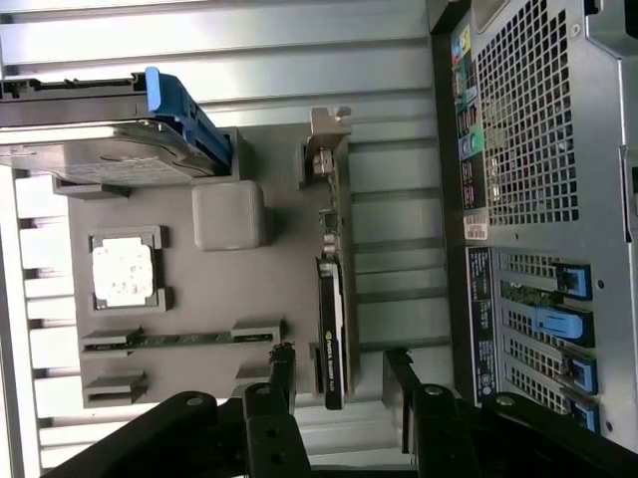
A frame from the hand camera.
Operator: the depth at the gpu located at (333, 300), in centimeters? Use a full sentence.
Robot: The gpu located at (333, 300) is at a depth of 22.9 cm.
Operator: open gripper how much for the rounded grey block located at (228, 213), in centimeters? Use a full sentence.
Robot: The true width of the rounded grey block located at (228, 213) is 3.0 cm.
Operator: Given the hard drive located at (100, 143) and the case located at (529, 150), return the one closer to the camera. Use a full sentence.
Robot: The nearer to the camera, of the hard drive located at (100, 143) and the case located at (529, 150), is the hard drive.
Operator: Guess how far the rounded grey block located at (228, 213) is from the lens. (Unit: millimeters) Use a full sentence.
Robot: In this image, the depth of the rounded grey block located at (228, 213) is roughly 163 mm.
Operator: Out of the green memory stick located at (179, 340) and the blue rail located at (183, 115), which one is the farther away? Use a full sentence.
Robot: Between the green memory stick located at (179, 340) and the blue rail located at (183, 115), the one lying at greater depth is the green memory stick.
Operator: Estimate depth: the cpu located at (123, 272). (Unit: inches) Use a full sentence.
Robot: The cpu located at (123, 272) appears at a camera distance of 11.2 in.
